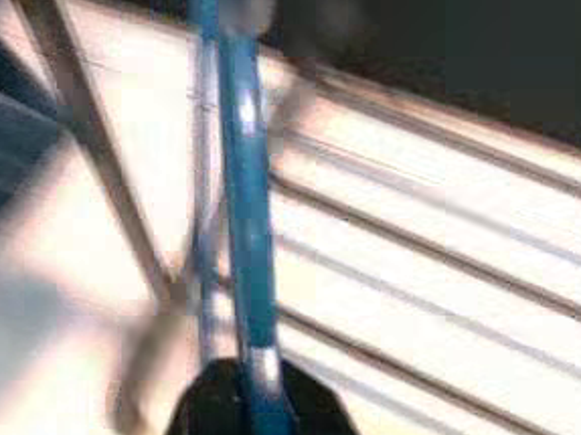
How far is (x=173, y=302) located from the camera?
0.657 meters

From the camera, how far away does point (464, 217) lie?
81.7 cm

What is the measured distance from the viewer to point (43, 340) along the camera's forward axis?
791 millimetres

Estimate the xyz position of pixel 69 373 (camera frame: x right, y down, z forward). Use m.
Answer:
(-0.215, 0.153, 0.776)

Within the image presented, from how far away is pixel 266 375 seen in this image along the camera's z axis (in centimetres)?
8.6

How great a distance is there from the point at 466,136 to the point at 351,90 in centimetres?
12.9

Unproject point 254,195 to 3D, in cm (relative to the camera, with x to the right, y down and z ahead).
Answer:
(-0.4, -0.2, 9.0)

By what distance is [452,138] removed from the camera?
33.61 inches

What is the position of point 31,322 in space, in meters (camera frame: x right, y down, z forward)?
(-0.261, 0.106, 0.800)

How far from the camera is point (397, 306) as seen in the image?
77.9 cm

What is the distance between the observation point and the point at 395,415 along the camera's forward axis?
723mm

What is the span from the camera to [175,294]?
660 mm

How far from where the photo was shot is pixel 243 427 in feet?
0.278

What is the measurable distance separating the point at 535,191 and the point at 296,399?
0.775 meters
